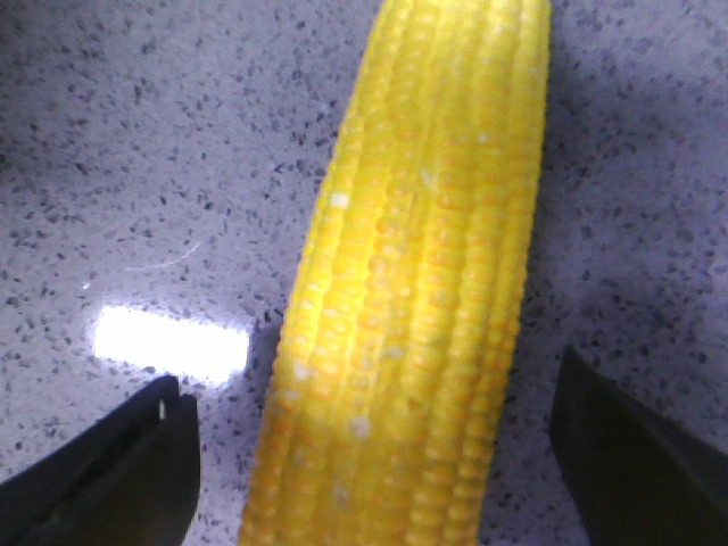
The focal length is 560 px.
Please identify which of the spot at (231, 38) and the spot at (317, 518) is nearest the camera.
The spot at (317, 518)
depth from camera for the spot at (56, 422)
15.9 centimeters
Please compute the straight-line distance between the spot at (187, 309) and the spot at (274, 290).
2.5 centimeters
